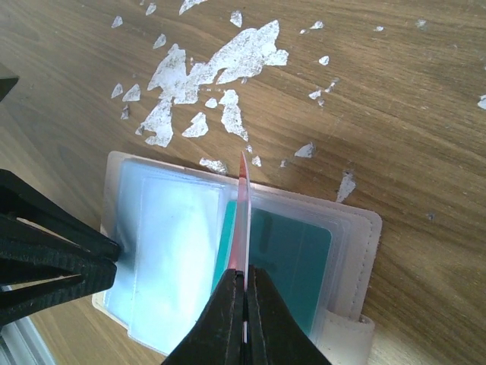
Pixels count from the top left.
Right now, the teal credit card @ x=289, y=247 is 4.3 cm from the gripper tips.
